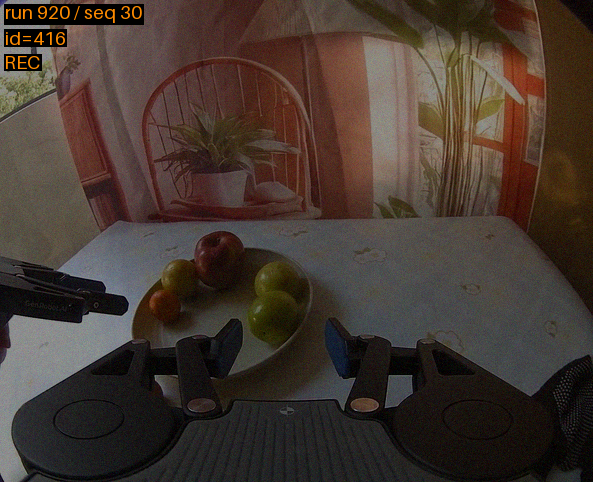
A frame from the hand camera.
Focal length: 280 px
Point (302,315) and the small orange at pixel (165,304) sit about 14.7 centimeters from each other.
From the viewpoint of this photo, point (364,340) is 9.8 centimeters away.
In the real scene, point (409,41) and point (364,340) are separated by 50.8 centimeters, point to point.
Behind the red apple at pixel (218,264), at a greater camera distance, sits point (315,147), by 20.1 centimeters.
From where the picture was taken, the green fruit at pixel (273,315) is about 22.9 centimeters away.
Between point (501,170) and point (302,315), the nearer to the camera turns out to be point (302,315).
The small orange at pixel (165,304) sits 27.6 centimeters from the camera.
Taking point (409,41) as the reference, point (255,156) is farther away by 19.7 centimeters.
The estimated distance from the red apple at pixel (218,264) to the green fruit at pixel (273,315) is 9.9 centimeters.
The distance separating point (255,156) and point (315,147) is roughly 12.3 centimeters.
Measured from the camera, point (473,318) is 22.9 centimeters away.
